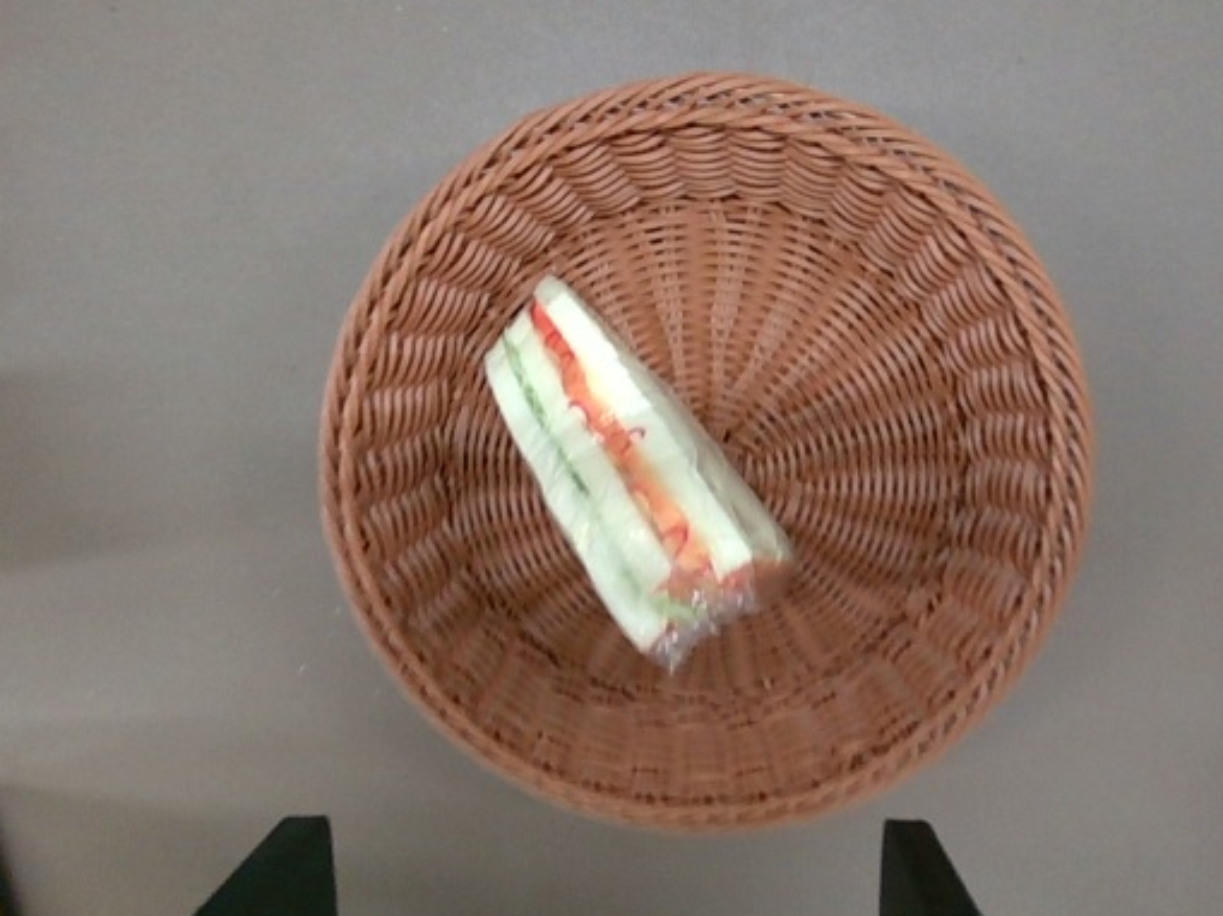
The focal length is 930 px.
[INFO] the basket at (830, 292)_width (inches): 11.2
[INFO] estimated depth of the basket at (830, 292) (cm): 37.2
